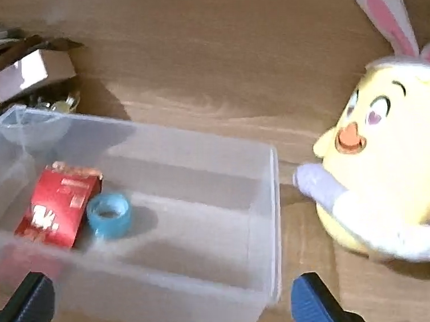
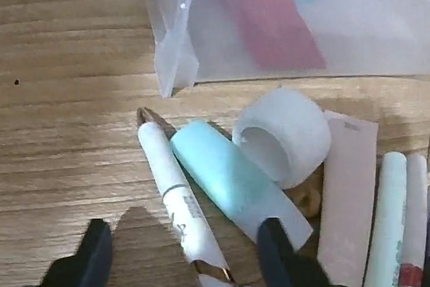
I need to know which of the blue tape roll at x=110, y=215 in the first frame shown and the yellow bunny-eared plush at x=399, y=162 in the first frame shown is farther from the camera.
The blue tape roll.
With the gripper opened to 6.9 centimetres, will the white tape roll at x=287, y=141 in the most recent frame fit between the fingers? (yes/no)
Yes.
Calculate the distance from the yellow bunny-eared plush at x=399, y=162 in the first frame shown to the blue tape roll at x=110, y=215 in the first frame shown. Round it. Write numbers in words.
Twenty-four centimetres.
